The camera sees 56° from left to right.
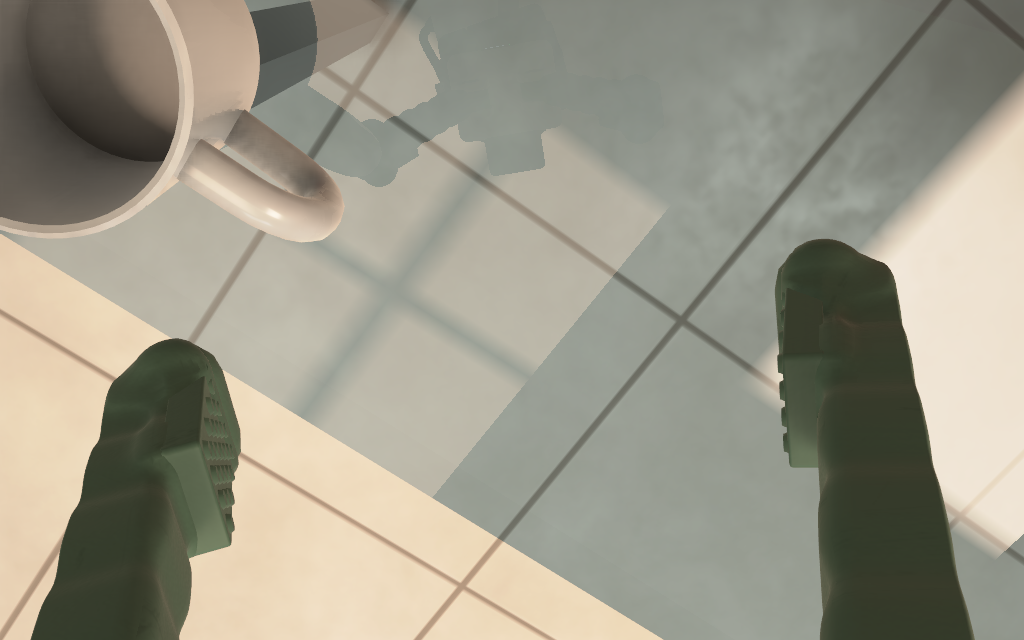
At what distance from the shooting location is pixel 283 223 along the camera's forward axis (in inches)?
8.82

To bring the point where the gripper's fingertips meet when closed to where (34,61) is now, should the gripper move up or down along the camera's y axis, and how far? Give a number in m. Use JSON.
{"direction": "up", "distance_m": 0.077}

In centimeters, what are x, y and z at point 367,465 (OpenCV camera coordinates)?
(-17.8, 17.9, 118.3)

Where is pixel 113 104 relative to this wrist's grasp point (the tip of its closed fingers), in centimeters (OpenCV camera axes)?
(-10.9, -6.6, 9.5)

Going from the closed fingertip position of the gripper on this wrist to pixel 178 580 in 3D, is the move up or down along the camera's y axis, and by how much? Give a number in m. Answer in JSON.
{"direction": "down", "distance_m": 0.027}

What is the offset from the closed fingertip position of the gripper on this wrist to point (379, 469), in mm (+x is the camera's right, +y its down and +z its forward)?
(-161, 178, 1012)

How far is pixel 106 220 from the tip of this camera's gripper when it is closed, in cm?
10.0

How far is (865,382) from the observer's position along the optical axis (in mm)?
125

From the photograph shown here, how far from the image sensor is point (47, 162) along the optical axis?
0.817ft

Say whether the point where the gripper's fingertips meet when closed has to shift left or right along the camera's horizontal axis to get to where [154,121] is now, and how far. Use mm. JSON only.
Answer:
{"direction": "left", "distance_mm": 98}

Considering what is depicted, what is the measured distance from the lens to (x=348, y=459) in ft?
3.873

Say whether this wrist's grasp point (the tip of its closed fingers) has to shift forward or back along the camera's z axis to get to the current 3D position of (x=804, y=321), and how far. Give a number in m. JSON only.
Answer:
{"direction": "back", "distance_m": 0.032}

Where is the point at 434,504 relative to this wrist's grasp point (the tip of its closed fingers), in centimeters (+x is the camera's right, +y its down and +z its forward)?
(-9.5, 22.5, 102.9)

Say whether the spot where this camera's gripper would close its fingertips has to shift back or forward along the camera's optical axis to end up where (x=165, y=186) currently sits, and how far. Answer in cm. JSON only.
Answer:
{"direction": "forward", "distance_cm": 3.9}

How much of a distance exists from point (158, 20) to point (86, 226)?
0.250 feet

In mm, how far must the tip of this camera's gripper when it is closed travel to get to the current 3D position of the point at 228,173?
86

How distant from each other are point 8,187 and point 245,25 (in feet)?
0.236

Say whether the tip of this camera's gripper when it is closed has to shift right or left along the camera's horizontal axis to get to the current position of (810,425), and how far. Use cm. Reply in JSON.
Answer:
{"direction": "right", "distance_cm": 4.4}

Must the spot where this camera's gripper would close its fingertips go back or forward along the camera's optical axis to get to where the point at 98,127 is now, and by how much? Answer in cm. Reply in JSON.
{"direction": "forward", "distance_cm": 9.7}

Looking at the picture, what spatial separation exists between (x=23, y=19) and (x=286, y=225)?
4.10 inches
